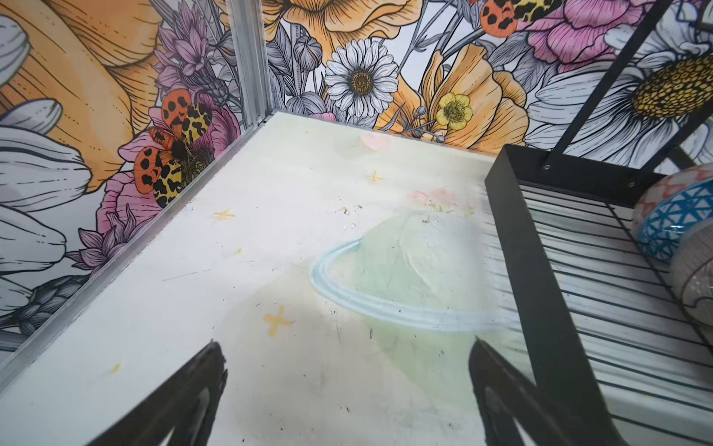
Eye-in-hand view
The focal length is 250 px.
In the direction the gripper is pointing, how far off is the dish rack near (610, 342)? Roughly is fine. Write numbers in words.
=> three inches
Tell me the sideways distance I'd have to cover to line up with the dish rack near (610, 342). Roughly is fine. Write numbers in words.
=> right nine inches
